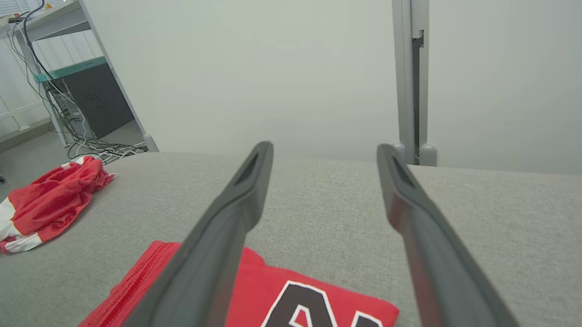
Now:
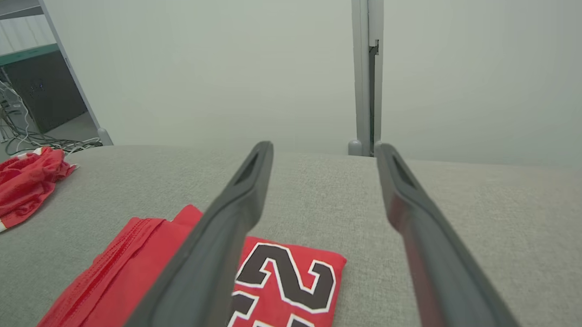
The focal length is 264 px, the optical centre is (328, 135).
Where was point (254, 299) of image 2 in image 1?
out of view
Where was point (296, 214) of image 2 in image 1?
[334, 239]
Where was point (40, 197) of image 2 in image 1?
[77, 209]
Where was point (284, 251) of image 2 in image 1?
[320, 295]
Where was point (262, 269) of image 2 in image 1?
[293, 322]
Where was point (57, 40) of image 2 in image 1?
[103, 51]
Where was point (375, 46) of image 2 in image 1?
[419, 38]
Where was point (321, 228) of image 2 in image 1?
[364, 260]
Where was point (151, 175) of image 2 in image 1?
[182, 186]
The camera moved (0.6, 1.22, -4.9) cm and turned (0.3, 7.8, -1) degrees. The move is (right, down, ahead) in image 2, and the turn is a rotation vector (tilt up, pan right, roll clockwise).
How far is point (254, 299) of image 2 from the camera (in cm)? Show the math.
Same point in image 1: out of view, so can't triangulate
Estimated depth: about 18.9 cm
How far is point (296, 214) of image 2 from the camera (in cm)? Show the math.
Same point in image 1: (334, 239)
Lens distortion: small
Corrected for the turn = (334, 239) rotated by (-0.3, -7.8, 1) degrees = (296, 241)
Shift in y = 241 - 214 = 27 px
Pixels from centre = 241 - 135 = 106 px
Depth = (focal length * move down - pixels from centre * move ahead) / shift = (264 * 1.22 - 106 * (-4.9)) / 27 = (322.08 - (-519.4)) / 27 = 841.48 / 27 = 31.2 cm
